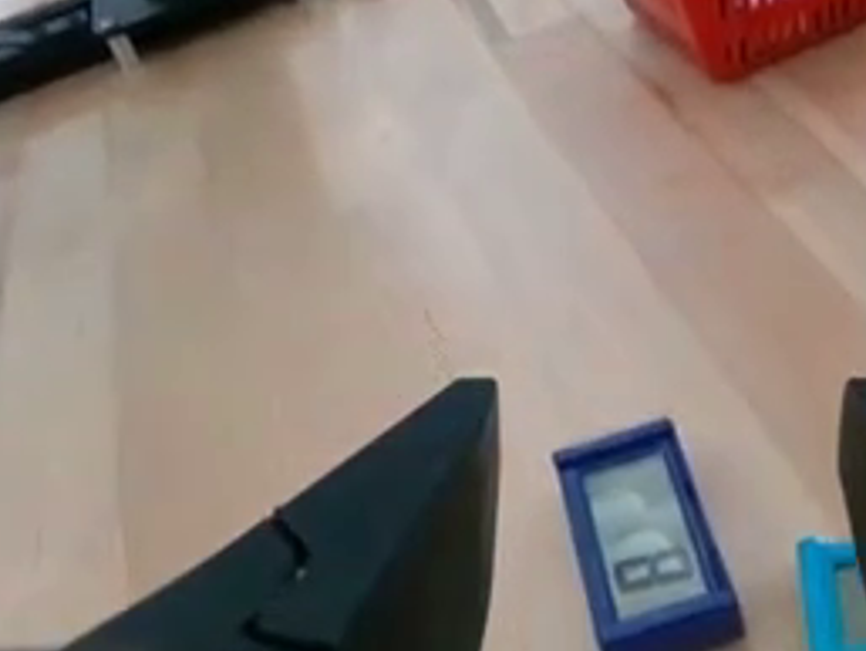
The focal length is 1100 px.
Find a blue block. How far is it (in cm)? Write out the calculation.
Location: (665, 605)
Opposite edges: (580, 568), (705, 526)
Size in pixels = √((705 - 580)² + (568 - 526)²) = 132 px
Actual size ≈ 3.3 cm
Depth = focal length · actual size / size in pixels = 1100 · 3.3 / 132 = 27.5 cm
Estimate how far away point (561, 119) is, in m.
0.460
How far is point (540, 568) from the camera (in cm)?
29.3
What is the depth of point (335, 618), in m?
0.062
